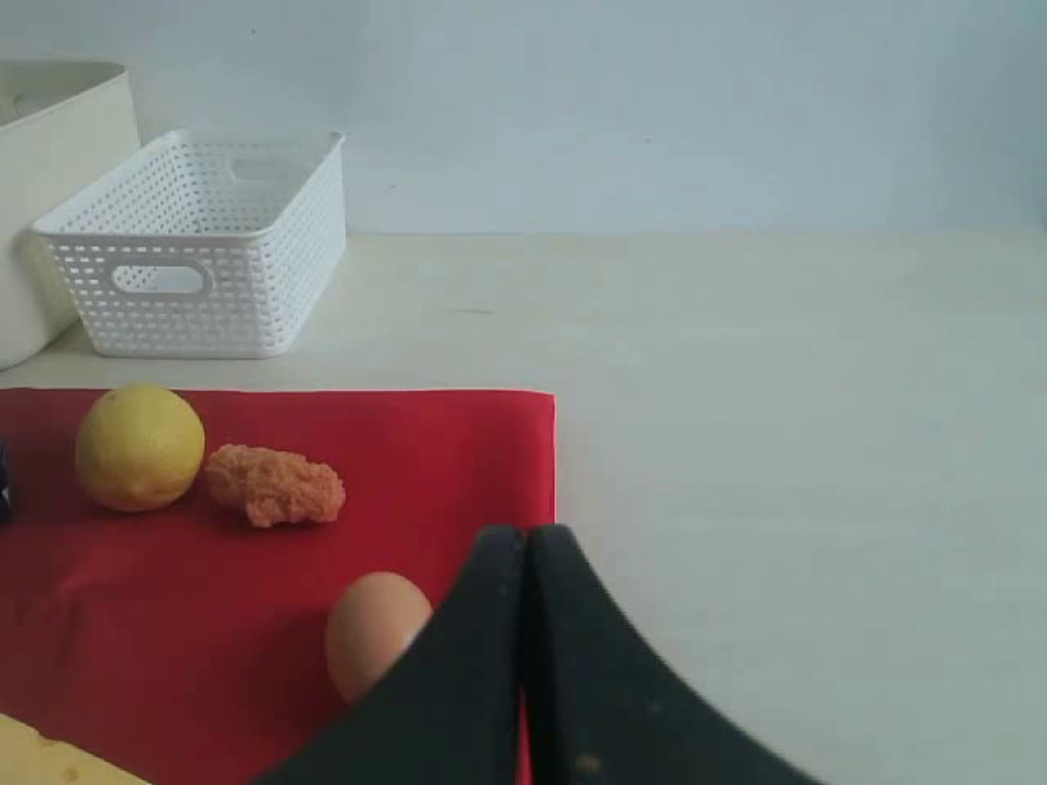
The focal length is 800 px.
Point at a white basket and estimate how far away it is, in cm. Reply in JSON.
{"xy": [202, 252], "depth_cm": 47.3}
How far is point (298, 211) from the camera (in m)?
0.523
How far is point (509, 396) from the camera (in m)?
0.450
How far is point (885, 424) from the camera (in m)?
0.455
